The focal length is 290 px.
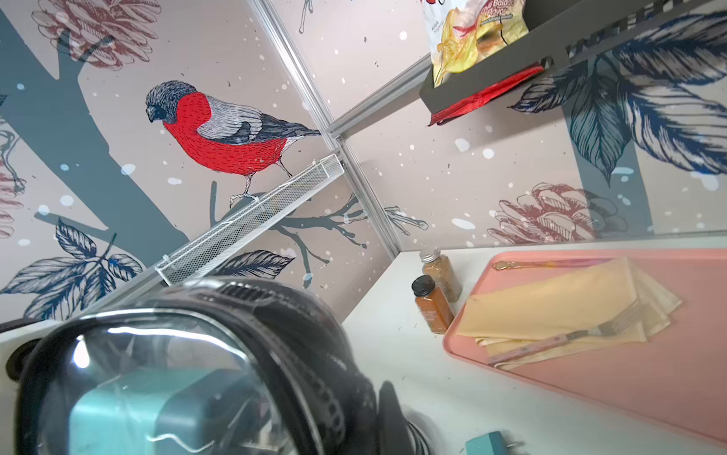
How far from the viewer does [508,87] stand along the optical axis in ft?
1.290

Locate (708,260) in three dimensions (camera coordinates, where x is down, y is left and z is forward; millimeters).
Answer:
(44, -486, 381)

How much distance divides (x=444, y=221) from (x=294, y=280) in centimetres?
43.7

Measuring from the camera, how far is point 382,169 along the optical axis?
842 mm

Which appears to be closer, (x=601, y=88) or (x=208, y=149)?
(x=601, y=88)

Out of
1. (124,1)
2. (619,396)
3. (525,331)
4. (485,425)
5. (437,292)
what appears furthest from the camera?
(124,1)

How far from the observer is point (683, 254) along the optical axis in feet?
1.325

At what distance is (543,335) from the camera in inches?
16.37

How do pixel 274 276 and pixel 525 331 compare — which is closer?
pixel 525 331

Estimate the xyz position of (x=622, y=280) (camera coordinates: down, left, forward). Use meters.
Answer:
(0.073, -0.384, 0.407)

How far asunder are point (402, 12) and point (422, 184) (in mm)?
363

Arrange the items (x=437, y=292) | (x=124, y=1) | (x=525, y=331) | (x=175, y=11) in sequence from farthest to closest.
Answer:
(x=175, y=11) → (x=124, y=1) → (x=437, y=292) → (x=525, y=331)

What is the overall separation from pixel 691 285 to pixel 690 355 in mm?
109

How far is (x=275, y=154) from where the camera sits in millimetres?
768

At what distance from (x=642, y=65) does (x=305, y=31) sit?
69.5cm

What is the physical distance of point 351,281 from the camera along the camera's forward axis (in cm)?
87.8

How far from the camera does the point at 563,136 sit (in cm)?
51.5

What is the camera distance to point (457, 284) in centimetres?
61.0

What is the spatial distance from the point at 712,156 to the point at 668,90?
0.115m

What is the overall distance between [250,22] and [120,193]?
491 mm

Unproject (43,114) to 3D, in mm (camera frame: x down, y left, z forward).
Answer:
(-179, 548, 521)

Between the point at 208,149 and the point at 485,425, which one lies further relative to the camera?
the point at 208,149

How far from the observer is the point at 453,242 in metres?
0.811
